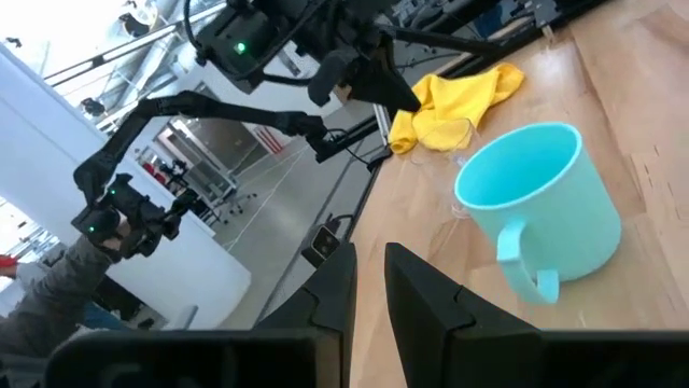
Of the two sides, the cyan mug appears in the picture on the right.
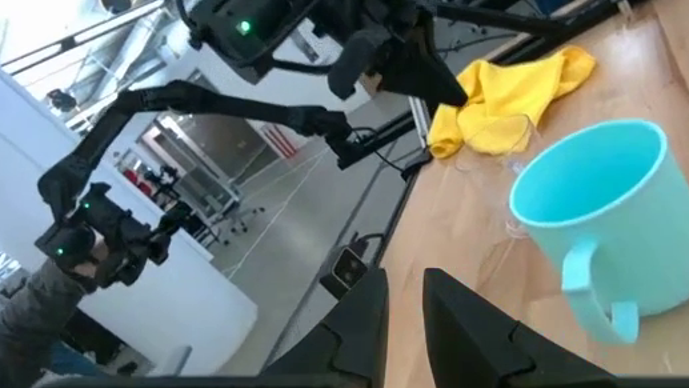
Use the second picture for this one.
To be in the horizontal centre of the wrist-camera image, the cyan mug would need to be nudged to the left.
